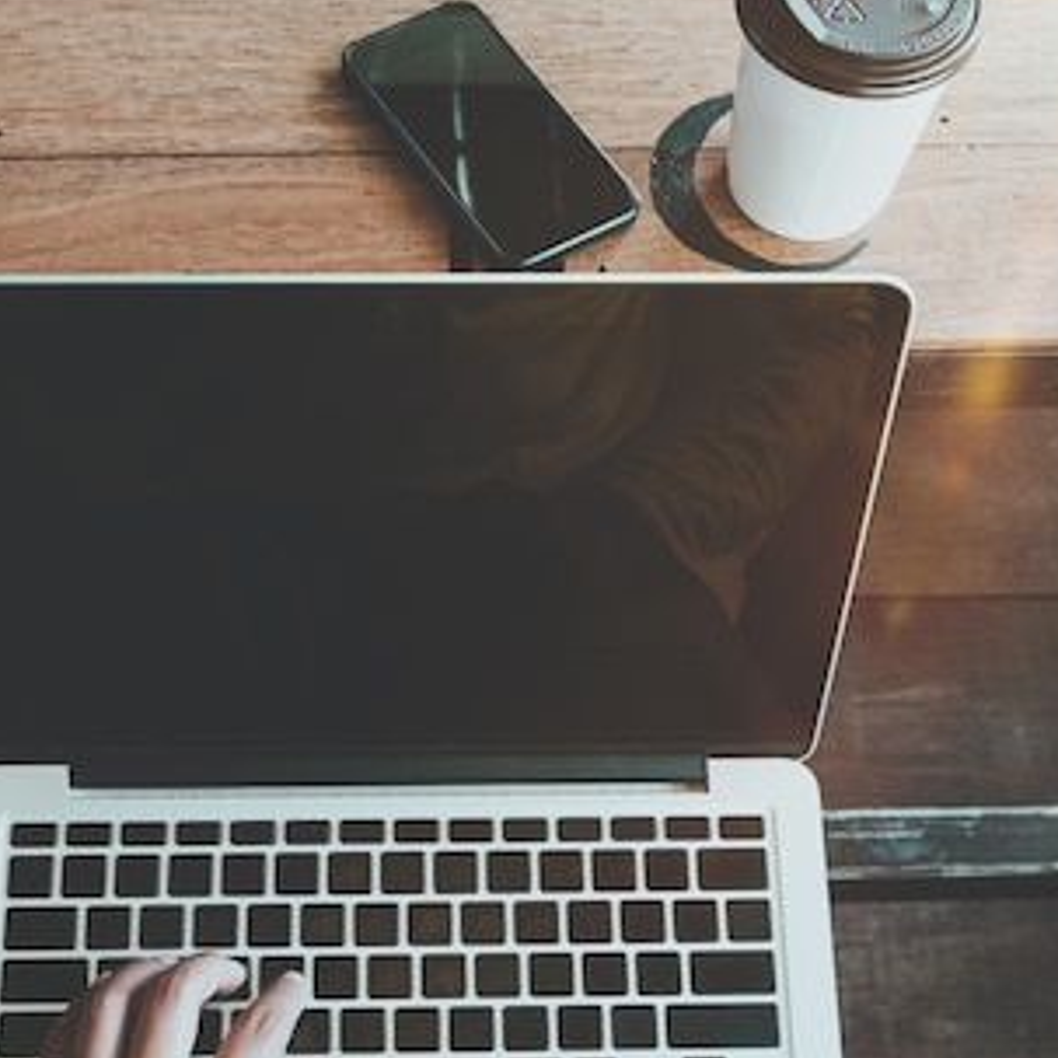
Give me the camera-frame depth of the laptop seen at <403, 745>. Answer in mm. 1092 millimetres
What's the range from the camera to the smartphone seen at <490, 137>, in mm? 1099 millimetres
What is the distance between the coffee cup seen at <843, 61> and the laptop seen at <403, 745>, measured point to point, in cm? 29.3 centimetres
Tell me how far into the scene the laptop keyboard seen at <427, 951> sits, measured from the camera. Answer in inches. 42.6 inches
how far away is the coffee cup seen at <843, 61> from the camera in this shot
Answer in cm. 98.8 centimetres
